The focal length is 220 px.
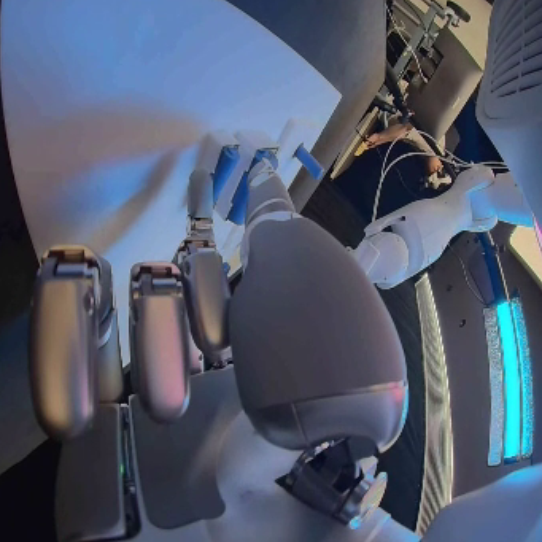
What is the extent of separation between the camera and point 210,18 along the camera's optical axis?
0.065 m

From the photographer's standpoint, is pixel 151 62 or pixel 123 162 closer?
pixel 151 62

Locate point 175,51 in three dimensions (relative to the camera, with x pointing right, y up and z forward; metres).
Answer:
(-0.038, 0.075, 0.065)

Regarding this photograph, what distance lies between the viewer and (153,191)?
11.5 centimetres

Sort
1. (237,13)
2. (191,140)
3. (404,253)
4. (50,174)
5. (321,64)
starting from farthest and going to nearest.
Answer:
(404,253), (321,64), (191,140), (237,13), (50,174)

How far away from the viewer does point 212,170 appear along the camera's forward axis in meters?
0.135

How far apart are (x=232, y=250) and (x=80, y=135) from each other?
0.993 feet

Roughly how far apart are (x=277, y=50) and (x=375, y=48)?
0.321 meters

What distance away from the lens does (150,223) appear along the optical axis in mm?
132

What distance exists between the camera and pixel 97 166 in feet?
0.230

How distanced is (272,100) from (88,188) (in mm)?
146

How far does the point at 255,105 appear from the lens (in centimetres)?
14.1

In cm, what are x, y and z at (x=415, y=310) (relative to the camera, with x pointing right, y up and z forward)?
(203.9, -48.2, 267.9)

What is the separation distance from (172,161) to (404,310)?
2923 mm

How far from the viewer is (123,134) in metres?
0.072

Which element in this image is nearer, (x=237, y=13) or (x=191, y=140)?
(x=237, y=13)

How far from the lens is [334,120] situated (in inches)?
14.14

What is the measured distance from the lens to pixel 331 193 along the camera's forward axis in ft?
8.280

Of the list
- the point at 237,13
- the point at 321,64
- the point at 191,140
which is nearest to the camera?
the point at 237,13

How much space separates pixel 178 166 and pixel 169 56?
6.0cm

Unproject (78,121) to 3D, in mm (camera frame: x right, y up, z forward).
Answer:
(-71, 44, 50)

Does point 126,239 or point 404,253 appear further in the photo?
point 404,253

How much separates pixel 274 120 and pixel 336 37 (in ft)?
0.345
